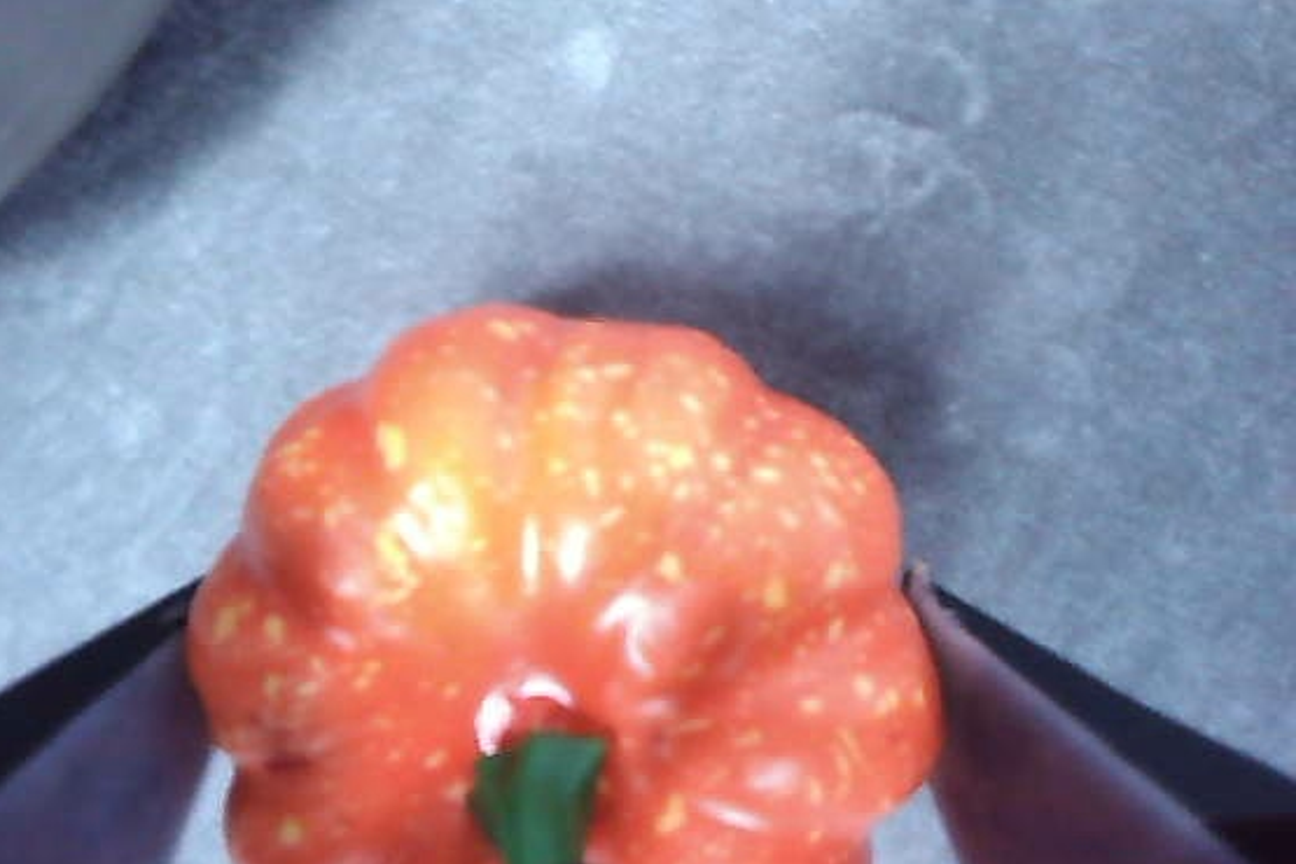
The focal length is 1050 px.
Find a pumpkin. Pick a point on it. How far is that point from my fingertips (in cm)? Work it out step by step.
Where the fingertips would meet: pixel (566, 601), depth ≈ 13.4 cm
Pumpkin: pixel (561, 622), depth ≈ 9.9 cm
Ahead = object depth - fingertip depth = 9.9 - 13.4 = -3.5 cm
Right of the fingertips ≈ 0.0 cm
Down from the fingertips ≈ -0.5 cm
Straight-line distance = √(ahead² + right² + down²) = √((-3.5)² + 0.0² + (-0.5)²) = 3.5 cm
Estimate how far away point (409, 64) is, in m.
0.159
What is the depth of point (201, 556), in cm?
16.1
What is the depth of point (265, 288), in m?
0.161
